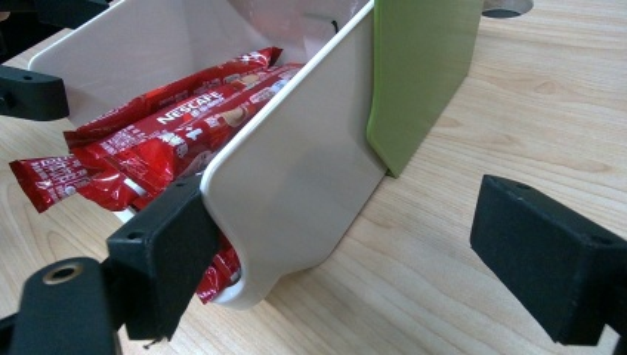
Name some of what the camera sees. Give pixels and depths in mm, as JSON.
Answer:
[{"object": "lid", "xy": [422, 67], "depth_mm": 162}, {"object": "cream wall", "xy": [296, 170], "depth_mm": 110}, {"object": "sachets", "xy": [169, 126], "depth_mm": 142}]

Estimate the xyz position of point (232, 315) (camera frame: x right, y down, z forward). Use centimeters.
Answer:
(-4.2, 7.4, 17.1)

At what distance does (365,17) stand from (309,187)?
6.8cm

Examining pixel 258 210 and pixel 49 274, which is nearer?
pixel 49 274

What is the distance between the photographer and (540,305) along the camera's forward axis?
0.072 meters

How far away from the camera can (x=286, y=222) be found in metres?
0.123

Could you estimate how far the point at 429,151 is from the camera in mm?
212

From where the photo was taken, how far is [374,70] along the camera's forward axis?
12.7cm

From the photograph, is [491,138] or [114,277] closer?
[114,277]

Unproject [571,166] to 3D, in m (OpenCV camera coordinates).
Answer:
(0.151, -0.007, 0.186)

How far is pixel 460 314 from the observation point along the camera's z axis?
0.494 ft

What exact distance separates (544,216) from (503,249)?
1.6 centimetres

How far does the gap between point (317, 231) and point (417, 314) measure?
63 millimetres

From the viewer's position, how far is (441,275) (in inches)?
6.42

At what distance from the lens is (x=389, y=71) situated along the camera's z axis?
133 millimetres

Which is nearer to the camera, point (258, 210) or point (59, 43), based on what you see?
point (258, 210)

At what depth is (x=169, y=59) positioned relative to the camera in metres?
0.189

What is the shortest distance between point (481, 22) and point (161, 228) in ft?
1.073
